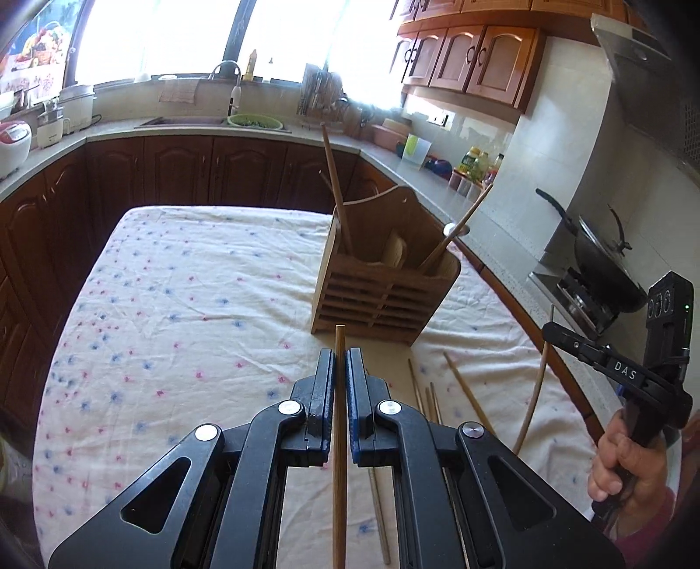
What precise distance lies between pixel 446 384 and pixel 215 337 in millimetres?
289

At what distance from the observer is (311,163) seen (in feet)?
3.983

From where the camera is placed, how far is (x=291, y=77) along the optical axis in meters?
1.388

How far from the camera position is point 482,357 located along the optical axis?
0.370 m

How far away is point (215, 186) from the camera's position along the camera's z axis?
1146 mm

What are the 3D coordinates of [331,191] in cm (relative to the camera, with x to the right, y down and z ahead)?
(-2.9, -49.9, 133.9)

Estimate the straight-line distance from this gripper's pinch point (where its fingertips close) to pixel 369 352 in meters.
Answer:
0.207

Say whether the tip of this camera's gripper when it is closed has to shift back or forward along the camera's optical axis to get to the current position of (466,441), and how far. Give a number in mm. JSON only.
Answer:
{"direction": "back", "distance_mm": 73}

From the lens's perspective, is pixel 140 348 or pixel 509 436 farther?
pixel 509 436

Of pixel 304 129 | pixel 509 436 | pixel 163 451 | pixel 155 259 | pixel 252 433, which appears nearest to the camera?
pixel 252 433

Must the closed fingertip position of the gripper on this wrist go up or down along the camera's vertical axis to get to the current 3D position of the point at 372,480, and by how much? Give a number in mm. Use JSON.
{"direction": "down", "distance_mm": 144}

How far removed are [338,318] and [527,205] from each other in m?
0.847

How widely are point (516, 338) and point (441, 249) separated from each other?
0.968ft

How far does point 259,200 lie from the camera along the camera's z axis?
1.271 metres

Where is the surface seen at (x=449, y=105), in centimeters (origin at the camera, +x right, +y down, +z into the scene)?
(70.4, -113.6, 129.6)

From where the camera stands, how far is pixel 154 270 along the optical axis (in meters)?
0.326

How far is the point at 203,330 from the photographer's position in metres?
0.283

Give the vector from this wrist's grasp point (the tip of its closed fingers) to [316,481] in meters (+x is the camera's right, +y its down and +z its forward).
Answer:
(-0.018, 0.135, 0.062)

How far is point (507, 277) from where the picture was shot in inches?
20.78

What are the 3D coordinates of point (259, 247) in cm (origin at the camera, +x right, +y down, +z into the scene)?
(-12.9, -6.7, 43.6)

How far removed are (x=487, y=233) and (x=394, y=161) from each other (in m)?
0.678

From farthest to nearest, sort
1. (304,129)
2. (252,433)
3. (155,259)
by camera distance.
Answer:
(304,129) → (155,259) → (252,433)

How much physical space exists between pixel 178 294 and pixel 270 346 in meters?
0.145

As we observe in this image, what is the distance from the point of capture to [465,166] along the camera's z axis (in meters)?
1.153

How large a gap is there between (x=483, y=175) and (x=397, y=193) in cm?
110.6

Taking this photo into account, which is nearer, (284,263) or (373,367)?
(373,367)

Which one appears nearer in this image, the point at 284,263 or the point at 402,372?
the point at 402,372
